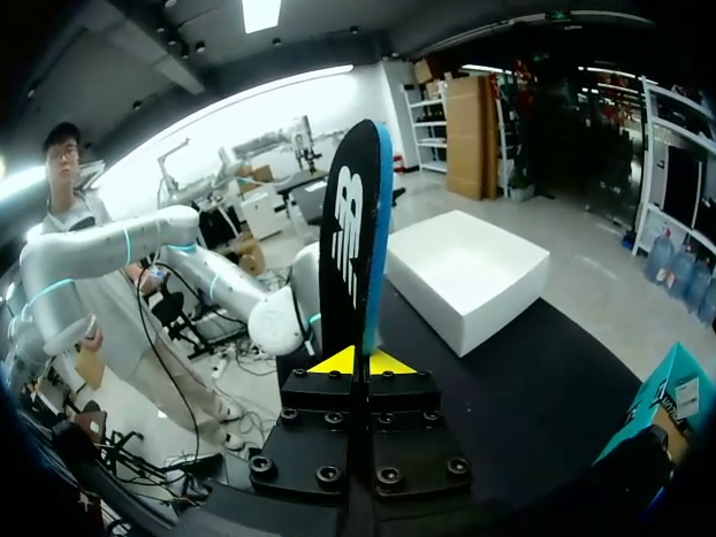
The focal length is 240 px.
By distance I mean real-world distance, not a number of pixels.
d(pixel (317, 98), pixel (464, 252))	4.485 metres.
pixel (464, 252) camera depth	0.547 metres.
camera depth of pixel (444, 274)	0.502 metres.
